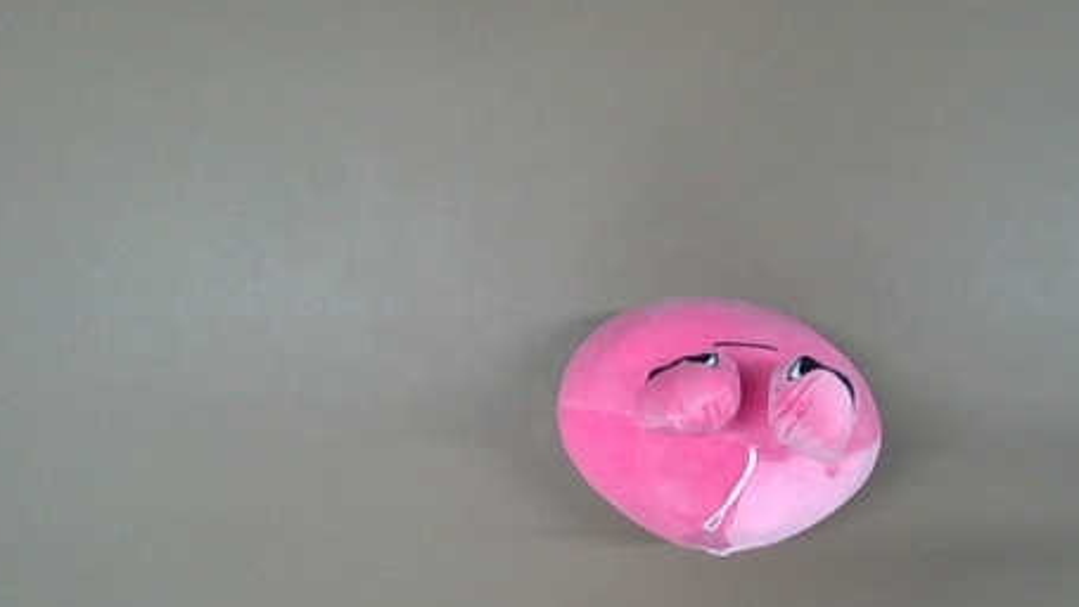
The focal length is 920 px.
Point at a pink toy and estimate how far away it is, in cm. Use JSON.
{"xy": [714, 418], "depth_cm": 44.1}
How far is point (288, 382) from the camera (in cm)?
63.3
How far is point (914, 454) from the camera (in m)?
0.63
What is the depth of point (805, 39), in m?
0.62
